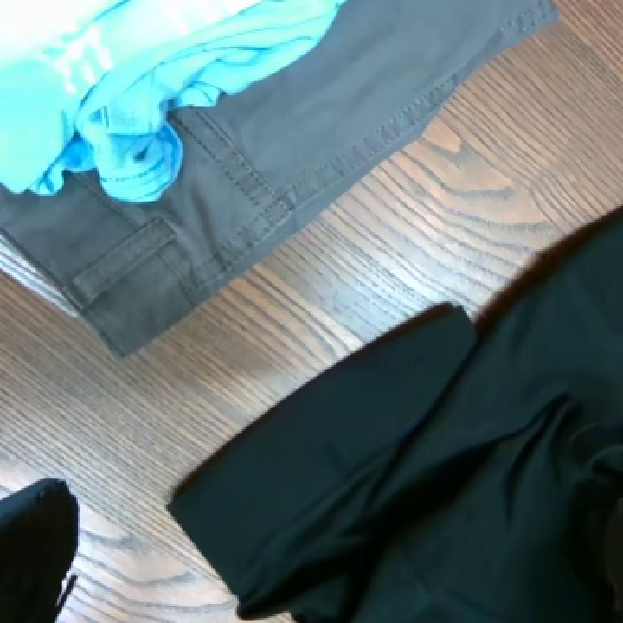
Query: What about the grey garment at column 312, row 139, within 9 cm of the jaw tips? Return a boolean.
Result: False
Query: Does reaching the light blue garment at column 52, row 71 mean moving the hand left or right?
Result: Left.
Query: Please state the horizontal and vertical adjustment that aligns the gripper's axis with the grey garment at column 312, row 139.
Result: 1.4 cm to the left / 3.4 cm up.
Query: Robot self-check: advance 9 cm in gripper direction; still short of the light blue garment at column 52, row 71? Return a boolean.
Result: True
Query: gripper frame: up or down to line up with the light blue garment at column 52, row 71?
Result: Up.
